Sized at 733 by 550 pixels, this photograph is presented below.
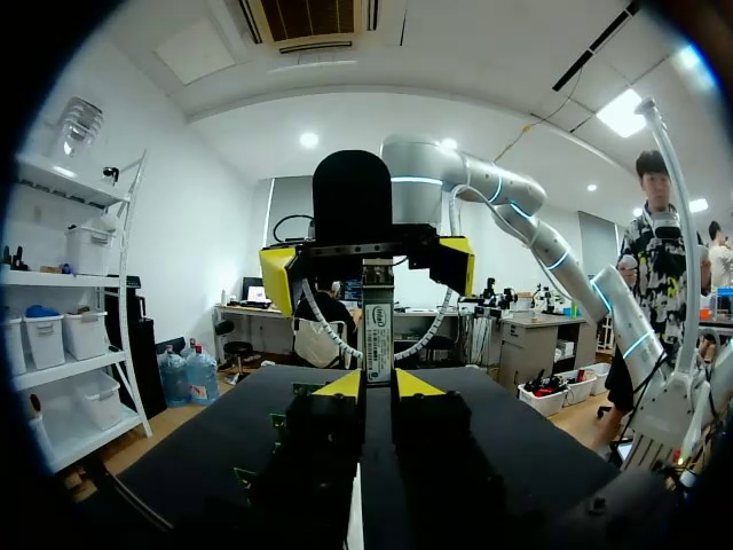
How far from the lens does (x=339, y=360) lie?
6.408 feet

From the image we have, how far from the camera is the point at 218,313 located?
2383 mm

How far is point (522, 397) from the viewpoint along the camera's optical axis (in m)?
1.466

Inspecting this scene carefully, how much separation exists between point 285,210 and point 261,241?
21.84 inches

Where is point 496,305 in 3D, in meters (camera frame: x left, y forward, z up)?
(-1.089, 2.019, -0.232)

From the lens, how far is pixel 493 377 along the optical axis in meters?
2.309

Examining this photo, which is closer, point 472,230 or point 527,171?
point 527,171

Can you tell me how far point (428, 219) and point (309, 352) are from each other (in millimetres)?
1832

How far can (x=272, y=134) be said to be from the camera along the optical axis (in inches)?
77.48

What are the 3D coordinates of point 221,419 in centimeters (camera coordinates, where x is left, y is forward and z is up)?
(29.4, 32.6, -26.3)

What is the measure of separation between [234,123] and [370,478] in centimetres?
263.3

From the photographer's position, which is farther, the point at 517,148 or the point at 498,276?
the point at 498,276

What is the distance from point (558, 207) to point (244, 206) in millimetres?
5015

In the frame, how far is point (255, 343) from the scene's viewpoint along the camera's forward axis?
294.8 cm

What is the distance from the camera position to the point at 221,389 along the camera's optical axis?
5.633 feet

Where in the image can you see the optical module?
(377, 327)

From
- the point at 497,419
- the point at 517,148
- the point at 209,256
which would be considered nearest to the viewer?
the point at 497,419

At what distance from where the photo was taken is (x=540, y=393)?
1.380 metres
